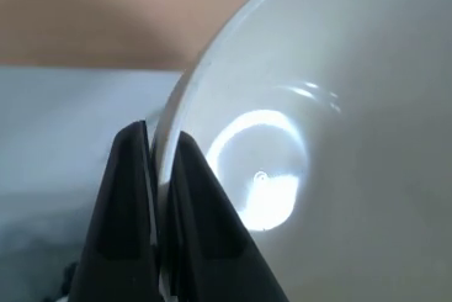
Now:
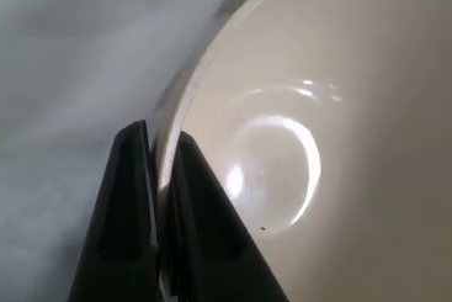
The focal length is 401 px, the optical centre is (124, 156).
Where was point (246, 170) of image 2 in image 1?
hidden
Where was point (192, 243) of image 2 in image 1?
on the gripper
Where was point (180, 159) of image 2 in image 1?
on the gripper
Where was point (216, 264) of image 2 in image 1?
on the gripper
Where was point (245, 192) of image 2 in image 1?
hidden
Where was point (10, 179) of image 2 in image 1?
out of view
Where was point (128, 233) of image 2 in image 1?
on the gripper
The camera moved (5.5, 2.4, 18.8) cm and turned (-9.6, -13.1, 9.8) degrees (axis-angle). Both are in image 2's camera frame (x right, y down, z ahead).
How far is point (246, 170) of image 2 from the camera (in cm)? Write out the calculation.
Match in image 1: hidden, so can't triangulate
Depth ≈ 16.4 cm
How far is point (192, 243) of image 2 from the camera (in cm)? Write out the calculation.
Match in image 1: it moves with the camera, so can't triangulate
Depth ≈ 7.8 cm
